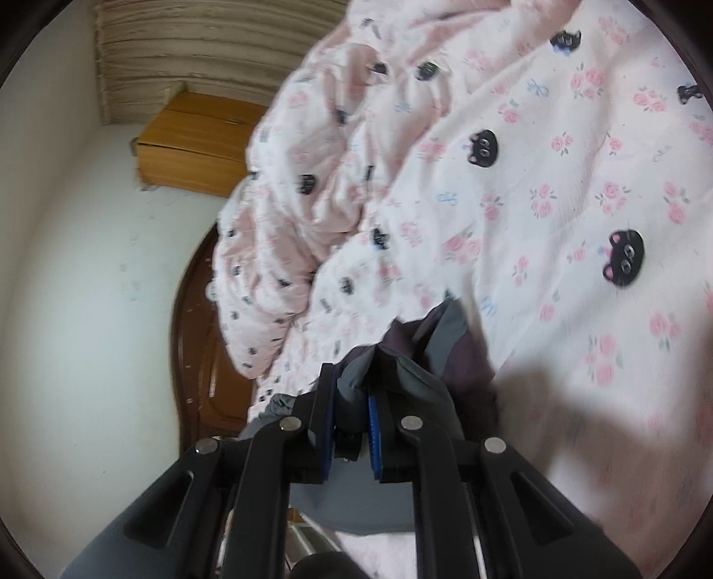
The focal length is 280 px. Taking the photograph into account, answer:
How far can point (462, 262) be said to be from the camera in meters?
0.21

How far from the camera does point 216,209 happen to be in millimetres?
1778

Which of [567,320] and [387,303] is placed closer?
[567,320]

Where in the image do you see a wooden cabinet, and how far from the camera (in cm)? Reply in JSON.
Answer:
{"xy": [192, 142], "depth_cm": 135.5}

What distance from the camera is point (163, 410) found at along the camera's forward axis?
126.0 cm

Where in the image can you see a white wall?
(89,289)

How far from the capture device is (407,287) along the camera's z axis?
0.29 m

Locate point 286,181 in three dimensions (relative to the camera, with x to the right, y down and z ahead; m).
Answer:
(-0.095, -0.174, 0.376)

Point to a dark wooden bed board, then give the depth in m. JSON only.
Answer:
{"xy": [201, 347], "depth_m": 1.447}

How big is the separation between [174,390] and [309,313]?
1.22 meters

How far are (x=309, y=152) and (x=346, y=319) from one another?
27.4 cm

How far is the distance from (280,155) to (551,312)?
15.37 inches

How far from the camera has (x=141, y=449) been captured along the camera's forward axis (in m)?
1.11

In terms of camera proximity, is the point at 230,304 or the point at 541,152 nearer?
the point at 541,152

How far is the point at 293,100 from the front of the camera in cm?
32.2

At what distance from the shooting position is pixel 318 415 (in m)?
0.08

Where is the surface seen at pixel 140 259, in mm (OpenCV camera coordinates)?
(-1416, -259, 1441)

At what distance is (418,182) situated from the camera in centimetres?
23.7

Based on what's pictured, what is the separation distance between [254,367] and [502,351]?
95.7cm

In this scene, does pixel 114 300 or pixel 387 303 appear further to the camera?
pixel 114 300
